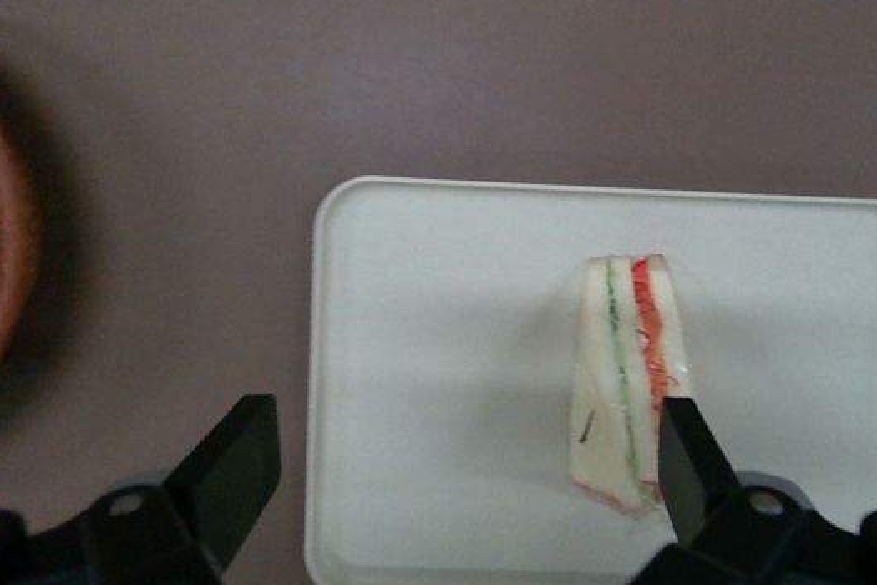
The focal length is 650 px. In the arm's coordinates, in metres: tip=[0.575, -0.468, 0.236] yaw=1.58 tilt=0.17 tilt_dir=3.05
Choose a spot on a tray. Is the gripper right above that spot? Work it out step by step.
Tray: pixel (448, 279)
Where the gripper would land: (494, 283)
Offset right in the picture ≈ -0.029 m
Offset up in the picture ≈ 0.002 m
Picture right, in the arm's axes = (cos(yaw), sin(yaw)) = (cos(1.58), sin(1.58)) = (-0.009, 1.000)
Picture up, in the arm's axes = (-sin(yaw), cos(yaw)) = (-1.000, -0.009)
Move = offset right × picture right + offset up × picture up = -0.029 × (-0.009, 1.000) + 0.002 × (-1.000, -0.009) = (-0.002, -0.029) m
Target = tip + move = (0.575, -0.468) + (-0.002, -0.029) = (0.573, -0.497) m
Length of the move = √((-0.002)² + (-0.029)²) = 0.029 m
Lined up (within 0.02 m)? 0.029 ≥ 0.02, so no
